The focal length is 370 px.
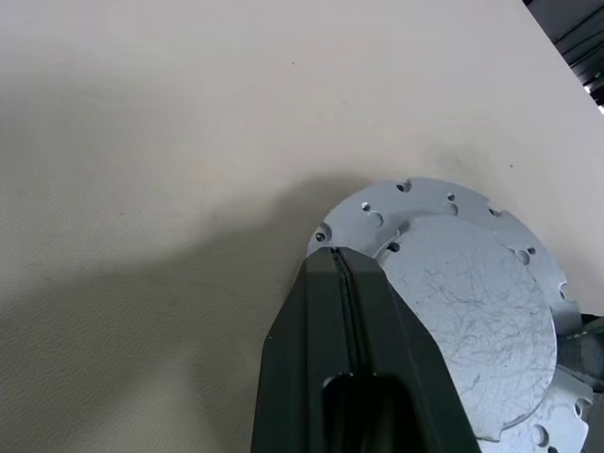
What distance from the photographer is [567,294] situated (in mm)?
118

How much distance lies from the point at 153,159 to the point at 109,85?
30mm

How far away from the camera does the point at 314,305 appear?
0.222 ft

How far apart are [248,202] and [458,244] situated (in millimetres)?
70

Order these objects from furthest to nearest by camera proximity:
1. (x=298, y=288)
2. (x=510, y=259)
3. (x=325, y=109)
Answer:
(x=325, y=109), (x=510, y=259), (x=298, y=288)

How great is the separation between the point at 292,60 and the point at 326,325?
145mm

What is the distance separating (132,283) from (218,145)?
0.058 meters

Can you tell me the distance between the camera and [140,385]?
9.5 centimetres

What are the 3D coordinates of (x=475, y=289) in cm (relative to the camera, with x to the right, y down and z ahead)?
(4.7, 1.7, 10.1)

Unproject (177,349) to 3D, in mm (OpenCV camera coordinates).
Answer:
(-34, 34, 102)

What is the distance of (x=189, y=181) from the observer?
12.4 cm

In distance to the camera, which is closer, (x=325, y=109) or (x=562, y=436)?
(x=562, y=436)

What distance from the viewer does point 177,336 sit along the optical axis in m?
0.104

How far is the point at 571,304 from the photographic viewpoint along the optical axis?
0.116 metres

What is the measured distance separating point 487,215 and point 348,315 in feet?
0.270

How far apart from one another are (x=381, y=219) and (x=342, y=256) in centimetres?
3.2

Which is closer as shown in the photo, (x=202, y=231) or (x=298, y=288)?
(x=298, y=288)

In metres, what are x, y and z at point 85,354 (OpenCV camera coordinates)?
(-0.055, 0.032, 0.093)

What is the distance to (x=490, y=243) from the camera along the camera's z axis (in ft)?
0.353

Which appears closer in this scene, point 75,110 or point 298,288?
point 298,288

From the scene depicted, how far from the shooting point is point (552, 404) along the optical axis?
9.6cm

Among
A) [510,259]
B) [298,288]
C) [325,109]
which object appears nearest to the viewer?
[298,288]

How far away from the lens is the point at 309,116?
16.6cm
